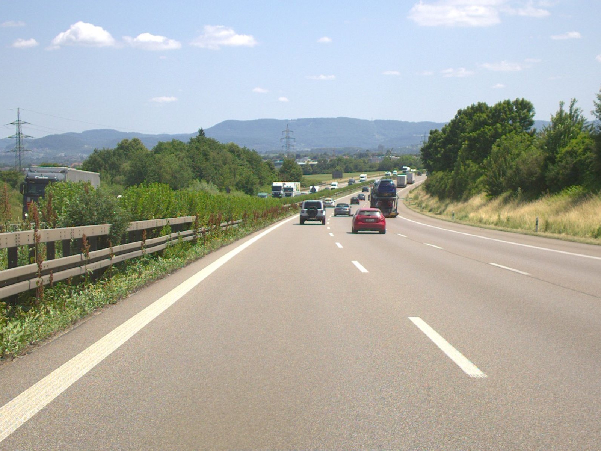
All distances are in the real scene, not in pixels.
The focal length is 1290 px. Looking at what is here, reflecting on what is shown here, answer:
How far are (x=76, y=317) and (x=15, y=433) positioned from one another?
7402 mm

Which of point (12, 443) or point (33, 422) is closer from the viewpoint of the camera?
point (12, 443)

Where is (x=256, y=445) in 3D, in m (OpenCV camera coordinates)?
(-0.28, 1.41, 8.28)

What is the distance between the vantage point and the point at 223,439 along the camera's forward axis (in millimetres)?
8530

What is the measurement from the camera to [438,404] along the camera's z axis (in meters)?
9.98

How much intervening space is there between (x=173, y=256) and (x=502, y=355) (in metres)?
19.4

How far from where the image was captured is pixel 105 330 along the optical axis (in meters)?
15.5

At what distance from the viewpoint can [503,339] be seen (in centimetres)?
1508

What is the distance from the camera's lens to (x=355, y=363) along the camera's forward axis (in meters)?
12.6

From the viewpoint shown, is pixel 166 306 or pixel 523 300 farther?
pixel 523 300

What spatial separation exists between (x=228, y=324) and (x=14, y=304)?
3.18 metres

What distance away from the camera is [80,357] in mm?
12846

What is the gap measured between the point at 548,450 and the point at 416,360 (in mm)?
4712

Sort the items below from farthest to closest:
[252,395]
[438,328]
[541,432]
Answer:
[438,328], [252,395], [541,432]

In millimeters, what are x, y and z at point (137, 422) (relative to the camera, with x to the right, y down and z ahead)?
(-1151, 1383, 9108)

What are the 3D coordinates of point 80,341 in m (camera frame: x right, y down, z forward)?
(-2.44, 1.28, 14.28)

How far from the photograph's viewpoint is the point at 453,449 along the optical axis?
26.8ft

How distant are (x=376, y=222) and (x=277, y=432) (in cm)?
6070

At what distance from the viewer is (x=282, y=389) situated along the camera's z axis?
426 inches

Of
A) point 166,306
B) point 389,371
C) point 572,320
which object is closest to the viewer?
point 389,371

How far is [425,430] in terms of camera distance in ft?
29.2

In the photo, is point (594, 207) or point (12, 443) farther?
point (594, 207)

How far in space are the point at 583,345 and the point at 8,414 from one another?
741 centimetres
